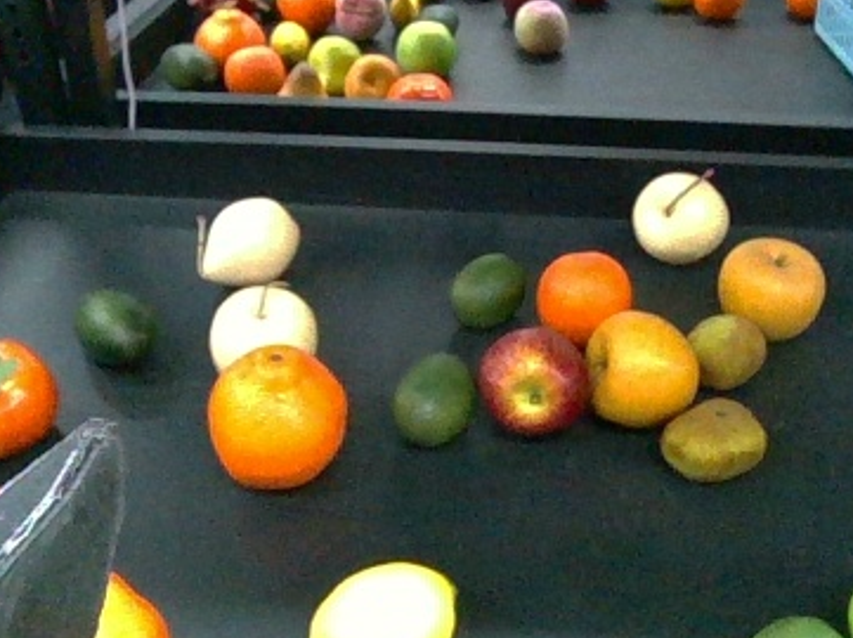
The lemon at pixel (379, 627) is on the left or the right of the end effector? Left, I think.
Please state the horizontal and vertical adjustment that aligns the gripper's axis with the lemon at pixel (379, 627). Shift 1.2 in to the left and 14.0 in down.
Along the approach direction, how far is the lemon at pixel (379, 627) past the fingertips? I'd say 10.0 in.
